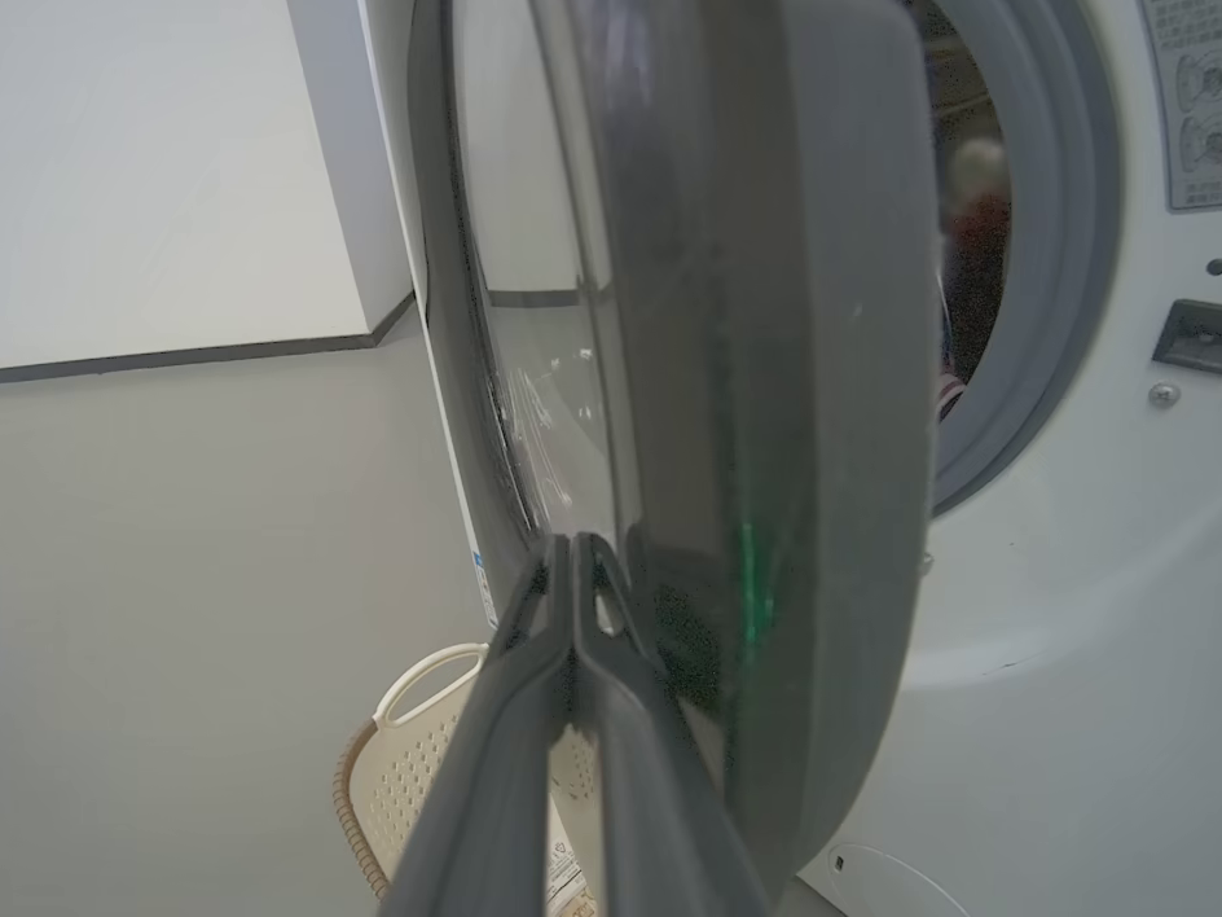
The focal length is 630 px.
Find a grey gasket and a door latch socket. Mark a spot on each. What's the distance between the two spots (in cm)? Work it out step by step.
Grey gasket: at (1069, 244), depth ≈ 19.4 cm
Door latch socket: at (1203, 336), depth ≈ 17.8 cm
Difference in the image plane ≈ 4.2 cm
Depth difference = 19.4 − 17.8 = 1.6 cm
Total distance = √(difference in the image plane² + depth difference²) = √(4.2² + 1.6²) = 4.5 cm
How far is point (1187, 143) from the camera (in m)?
0.164
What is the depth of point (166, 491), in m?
1.067
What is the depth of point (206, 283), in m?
1.574
